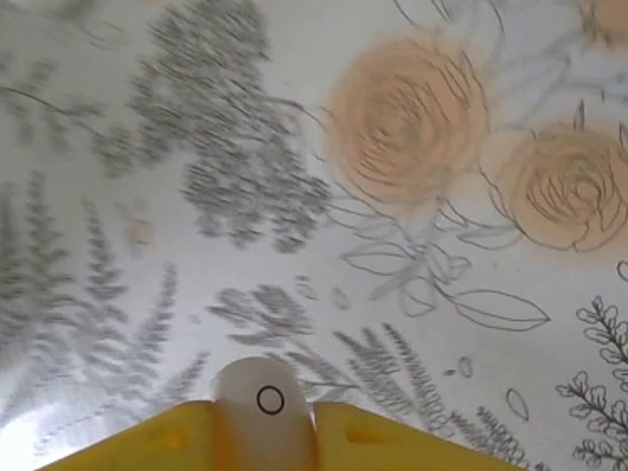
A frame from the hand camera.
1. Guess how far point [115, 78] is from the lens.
21.1 centimetres
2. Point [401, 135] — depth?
16.2 centimetres
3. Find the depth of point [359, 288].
17.0 centimetres
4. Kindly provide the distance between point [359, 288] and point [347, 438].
8.8 centimetres
